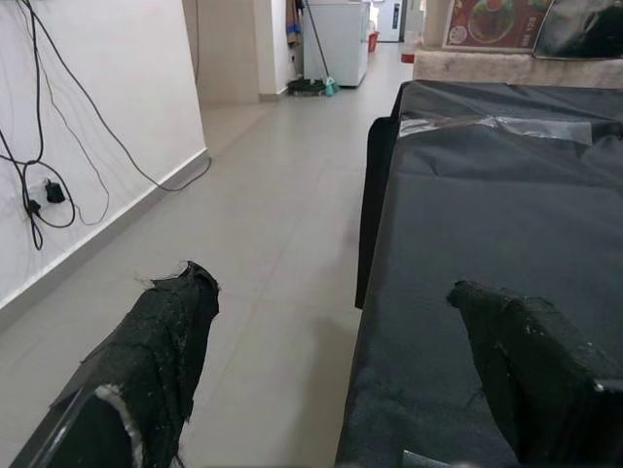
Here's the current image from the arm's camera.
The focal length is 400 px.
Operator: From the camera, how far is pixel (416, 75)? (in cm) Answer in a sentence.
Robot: The z-distance from the camera to pixel (416, 75) is 88.3 cm.
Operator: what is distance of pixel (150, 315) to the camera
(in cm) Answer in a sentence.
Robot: The camera sees pixel (150, 315) at a depth of 7.4 cm.
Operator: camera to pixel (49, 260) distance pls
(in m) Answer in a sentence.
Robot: In this image, the depth of pixel (49, 260) is roughly 1.238 m.
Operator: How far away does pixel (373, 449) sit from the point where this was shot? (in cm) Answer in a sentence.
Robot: In camera coordinates, pixel (373, 449) has a depth of 12.5 cm.
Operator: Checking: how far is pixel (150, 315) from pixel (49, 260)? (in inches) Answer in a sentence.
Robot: Measured point to point, pixel (150, 315) and pixel (49, 260) are 55.9 in apart.
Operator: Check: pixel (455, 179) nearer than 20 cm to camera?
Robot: no
